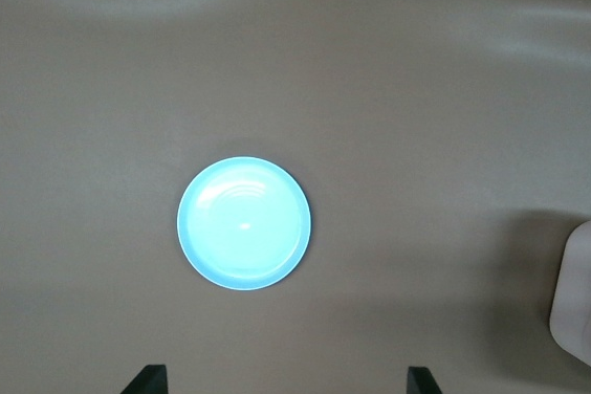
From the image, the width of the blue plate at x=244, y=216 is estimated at 187 mm.
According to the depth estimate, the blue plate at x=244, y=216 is 577 mm from the camera.
